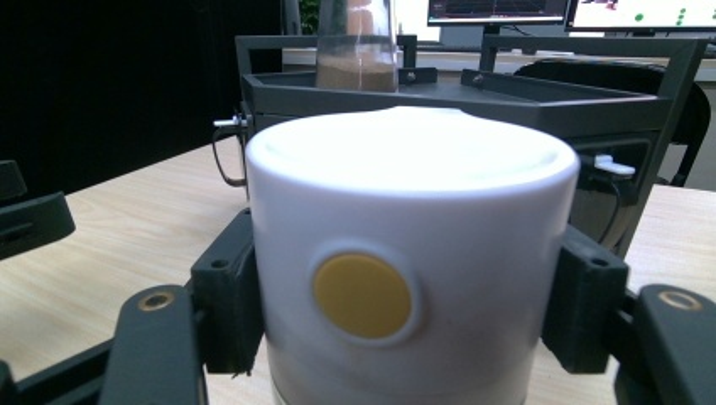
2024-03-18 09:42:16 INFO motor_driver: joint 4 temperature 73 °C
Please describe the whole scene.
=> A dark gripper holds a white, rounded container with a yellow oval on its side, above a light wooden table. Behind it is a dark metal frame with a clear vessel of brown material on top. Monitors and part of a black chair are visible in the background.
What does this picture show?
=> It shows a white container with a yellow oval on it held between the dark jaws of a gripper, over a light wooden table.
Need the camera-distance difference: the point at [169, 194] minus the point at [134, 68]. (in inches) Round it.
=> approx. -36 inches
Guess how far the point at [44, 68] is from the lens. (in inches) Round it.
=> approx. 45 inches
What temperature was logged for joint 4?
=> 73 °C
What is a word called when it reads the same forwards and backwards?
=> It is called a palindrome.
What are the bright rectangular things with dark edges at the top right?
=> Computer monitors
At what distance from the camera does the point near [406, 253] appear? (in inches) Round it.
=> approx. 2 inches
